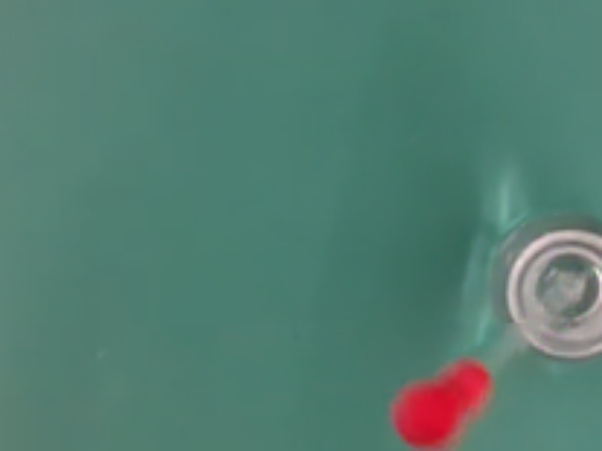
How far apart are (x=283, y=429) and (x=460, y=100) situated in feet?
0.426

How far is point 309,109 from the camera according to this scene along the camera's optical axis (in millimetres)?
456

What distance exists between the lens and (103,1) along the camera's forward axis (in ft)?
1.532

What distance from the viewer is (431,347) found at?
45.1 cm

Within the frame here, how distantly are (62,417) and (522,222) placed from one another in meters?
0.176

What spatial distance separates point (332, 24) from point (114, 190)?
96 mm

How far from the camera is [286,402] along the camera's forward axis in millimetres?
459

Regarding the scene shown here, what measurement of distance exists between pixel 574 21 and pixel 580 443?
0.144 metres

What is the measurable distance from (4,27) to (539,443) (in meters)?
0.237

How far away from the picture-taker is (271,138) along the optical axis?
1.503ft

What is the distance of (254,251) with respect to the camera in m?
0.460

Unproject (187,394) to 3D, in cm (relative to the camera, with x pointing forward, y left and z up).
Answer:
(46.5, 4.0, -5.9)

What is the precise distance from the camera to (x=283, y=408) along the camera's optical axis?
0.459 m

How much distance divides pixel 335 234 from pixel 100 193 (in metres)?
0.085

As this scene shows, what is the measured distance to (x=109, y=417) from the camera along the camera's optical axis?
46.9cm

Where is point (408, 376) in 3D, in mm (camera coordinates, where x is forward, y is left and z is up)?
(453, -37, -52)

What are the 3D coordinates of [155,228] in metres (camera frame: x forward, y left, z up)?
(0.465, 0.051, -0.001)

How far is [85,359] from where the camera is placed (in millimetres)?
470
